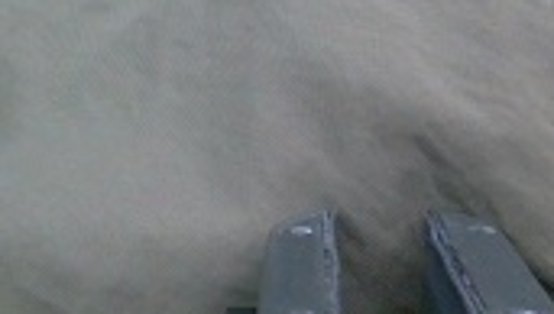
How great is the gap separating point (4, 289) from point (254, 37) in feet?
0.219

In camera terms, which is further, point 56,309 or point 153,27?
point 153,27

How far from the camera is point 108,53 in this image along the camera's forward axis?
15.6cm

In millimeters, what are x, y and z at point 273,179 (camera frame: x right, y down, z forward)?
(0, 4, 123)

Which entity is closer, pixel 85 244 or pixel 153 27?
pixel 85 244

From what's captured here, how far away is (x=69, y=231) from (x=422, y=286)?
0.057m

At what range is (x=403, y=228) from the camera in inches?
4.65

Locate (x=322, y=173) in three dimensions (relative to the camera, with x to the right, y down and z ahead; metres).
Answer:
(0.008, 0.003, 0.123)

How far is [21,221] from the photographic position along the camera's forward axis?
0.119m

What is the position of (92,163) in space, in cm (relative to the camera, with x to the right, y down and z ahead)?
(-3.3, 0.1, 13.1)

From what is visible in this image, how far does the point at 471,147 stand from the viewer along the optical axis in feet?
0.383

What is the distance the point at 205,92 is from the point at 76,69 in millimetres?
32

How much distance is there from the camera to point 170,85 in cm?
14.5

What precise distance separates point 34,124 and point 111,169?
2.6 cm

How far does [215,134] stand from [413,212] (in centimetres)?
4.0

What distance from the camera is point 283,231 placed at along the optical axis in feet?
0.338

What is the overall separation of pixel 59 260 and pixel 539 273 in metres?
0.076

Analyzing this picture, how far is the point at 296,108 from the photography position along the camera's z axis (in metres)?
0.130

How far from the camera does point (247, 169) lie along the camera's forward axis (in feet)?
0.410

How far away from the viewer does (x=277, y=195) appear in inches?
4.77

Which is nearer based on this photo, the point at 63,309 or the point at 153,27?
the point at 63,309
